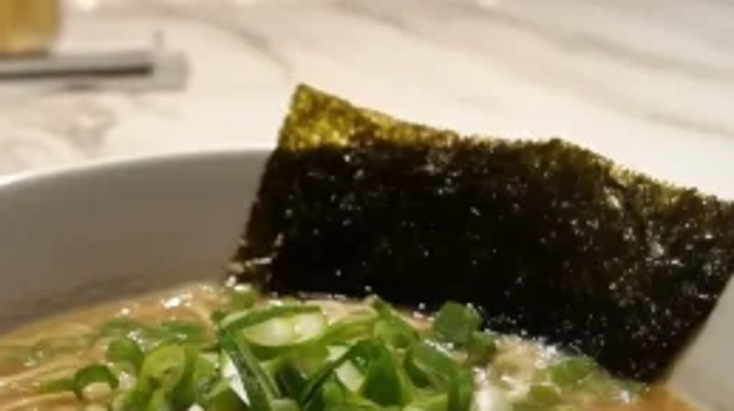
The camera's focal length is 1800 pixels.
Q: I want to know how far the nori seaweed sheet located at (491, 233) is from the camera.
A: 368 mm.
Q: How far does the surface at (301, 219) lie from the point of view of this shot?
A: 373 mm.
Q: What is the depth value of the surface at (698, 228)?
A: 342 mm.
